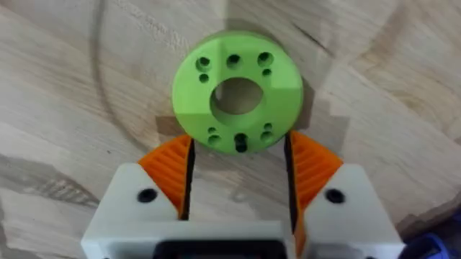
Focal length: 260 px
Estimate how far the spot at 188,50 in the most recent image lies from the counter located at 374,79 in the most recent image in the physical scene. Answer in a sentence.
A string stretched from the counter located at 374,79 in the most recent image to the spot at 188,50 in the most recent image would measure 133 millimetres.
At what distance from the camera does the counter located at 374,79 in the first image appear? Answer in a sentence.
The counter located at 374,79 in the first image lies at roughly 188 millimetres from the camera.
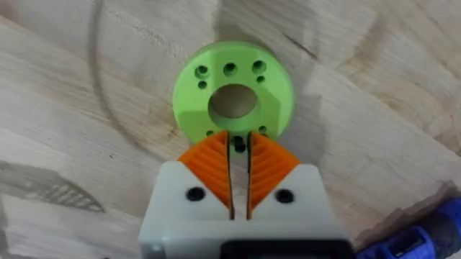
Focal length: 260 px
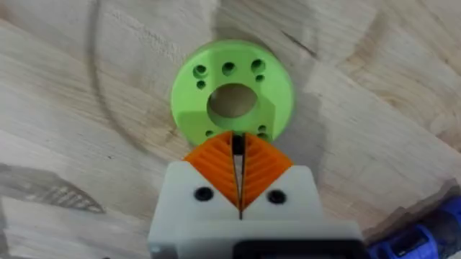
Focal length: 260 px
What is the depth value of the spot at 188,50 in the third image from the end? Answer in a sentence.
The range from the camera to the spot at 188,50 in the third image from the end is 178 millimetres.
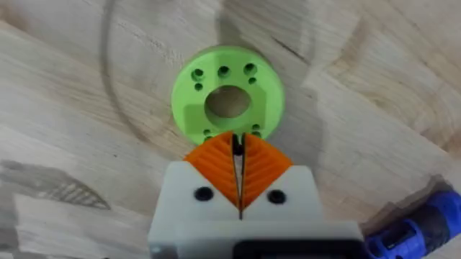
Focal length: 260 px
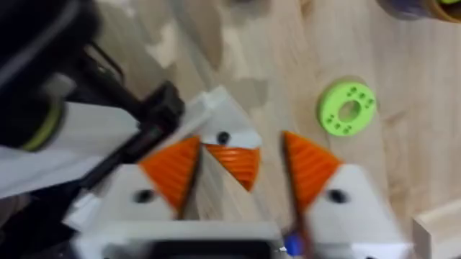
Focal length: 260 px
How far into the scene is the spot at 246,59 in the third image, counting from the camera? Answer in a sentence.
In camera coordinates, the spot at 246,59 in the third image has a depth of 170 millimetres.
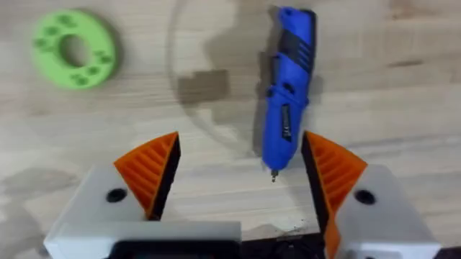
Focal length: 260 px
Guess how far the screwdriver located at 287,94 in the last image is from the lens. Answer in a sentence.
The screwdriver located at 287,94 in the last image is at a depth of 314 millimetres.
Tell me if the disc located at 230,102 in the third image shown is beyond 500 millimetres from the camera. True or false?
False.
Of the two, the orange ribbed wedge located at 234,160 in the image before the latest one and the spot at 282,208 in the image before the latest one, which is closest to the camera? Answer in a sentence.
Between the orange ribbed wedge located at 234,160 in the image before the latest one and the spot at 282,208 in the image before the latest one, the lens is nearest to the orange ribbed wedge located at 234,160 in the image before the latest one.
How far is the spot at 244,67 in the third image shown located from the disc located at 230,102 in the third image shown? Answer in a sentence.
Measured point to point, the spot at 244,67 in the third image shown and the disc located at 230,102 in the third image shown are 39 millimetres apart.
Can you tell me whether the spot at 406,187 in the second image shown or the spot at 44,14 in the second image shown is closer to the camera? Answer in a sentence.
The spot at 406,187 in the second image shown and the spot at 44,14 in the second image shown differ in depth, and the closer of them is the spot at 44,14 in the second image shown.
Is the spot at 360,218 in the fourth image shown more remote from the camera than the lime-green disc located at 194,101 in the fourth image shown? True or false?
True.
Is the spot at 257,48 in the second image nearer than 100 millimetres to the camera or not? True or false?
False.
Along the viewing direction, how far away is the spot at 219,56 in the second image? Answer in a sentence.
The depth of the spot at 219,56 in the second image is 170 millimetres.
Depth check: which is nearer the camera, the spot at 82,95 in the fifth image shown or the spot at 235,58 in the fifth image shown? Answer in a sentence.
Measured from the camera, the closer of the spot at 82,95 in the fifth image shown and the spot at 235,58 in the fifth image shown is the spot at 82,95 in the fifth image shown.
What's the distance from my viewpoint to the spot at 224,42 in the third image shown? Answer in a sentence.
The depth of the spot at 224,42 in the third image shown is 172 millimetres.
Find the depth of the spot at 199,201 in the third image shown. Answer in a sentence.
From where the picture was taken, the spot at 199,201 in the third image shown is about 137 millimetres away.
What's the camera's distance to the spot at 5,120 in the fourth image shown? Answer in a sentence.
Measured from the camera, the spot at 5,120 in the fourth image shown is 227 millimetres away.
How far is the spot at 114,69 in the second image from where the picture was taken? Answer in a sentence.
From the lens, the spot at 114,69 in the second image is about 193 millimetres away.
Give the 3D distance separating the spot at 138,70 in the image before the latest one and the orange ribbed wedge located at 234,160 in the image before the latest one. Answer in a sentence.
The 3D distance between the spot at 138,70 in the image before the latest one and the orange ribbed wedge located at 234,160 in the image before the latest one comes to 206 millimetres.
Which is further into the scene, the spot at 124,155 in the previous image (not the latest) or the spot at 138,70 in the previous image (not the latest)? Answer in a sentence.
Of the two, the spot at 124,155 in the previous image (not the latest) and the spot at 138,70 in the previous image (not the latest), the farther is the spot at 138,70 in the previous image (not the latest).
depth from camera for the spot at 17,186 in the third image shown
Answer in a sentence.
Looking through the camera, the spot at 17,186 in the third image shown is about 244 millimetres away.
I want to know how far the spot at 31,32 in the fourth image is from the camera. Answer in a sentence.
The camera is separated from the spot at 31,32 in the fourth image by 191 millimetres.
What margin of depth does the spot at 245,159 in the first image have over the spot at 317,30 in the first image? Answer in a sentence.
Relative to the spot at 317,30 in the first image, the spot at 245,159 in the first image is further back by 54 millimetres.
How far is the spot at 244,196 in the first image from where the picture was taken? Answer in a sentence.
The spot at 244,196 in the first image appears at a camera distance of 248 millimetres.
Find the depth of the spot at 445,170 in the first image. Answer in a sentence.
From the lens, the spot at 445,170 in the first image is about 231 millimetres away.
